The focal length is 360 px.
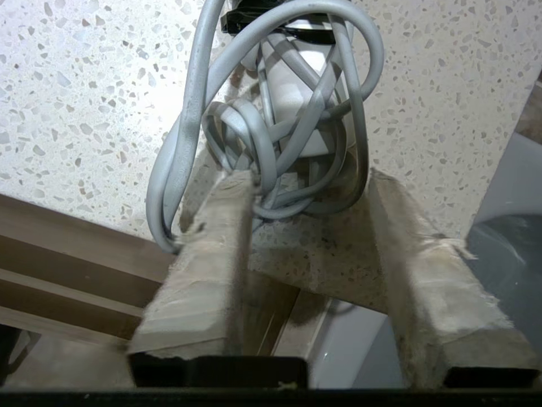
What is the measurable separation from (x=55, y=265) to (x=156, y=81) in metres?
0.639

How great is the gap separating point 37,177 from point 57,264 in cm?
60.0

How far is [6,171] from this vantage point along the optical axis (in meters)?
0.167

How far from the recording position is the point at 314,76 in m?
0.134

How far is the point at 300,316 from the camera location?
440mm

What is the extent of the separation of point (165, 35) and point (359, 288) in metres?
0.155

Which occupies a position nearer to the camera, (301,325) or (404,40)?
(404,40)

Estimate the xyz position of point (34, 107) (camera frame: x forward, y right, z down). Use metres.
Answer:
(0.165, -0.106, -0.043)

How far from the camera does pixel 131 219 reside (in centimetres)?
17.6

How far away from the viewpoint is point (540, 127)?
1.460 ft

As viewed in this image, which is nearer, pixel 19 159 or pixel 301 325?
pixel 19 159

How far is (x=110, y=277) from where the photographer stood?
0.712m

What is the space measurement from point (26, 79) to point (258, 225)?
12.2 centimetres

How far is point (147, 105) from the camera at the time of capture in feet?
0.558

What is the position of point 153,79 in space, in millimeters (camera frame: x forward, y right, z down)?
(169, -54, -57)

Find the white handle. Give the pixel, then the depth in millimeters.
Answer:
[302,96], 137 millimeters

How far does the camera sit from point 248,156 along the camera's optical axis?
0.147 meters

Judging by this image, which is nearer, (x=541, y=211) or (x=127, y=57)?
(x=127, y=57)
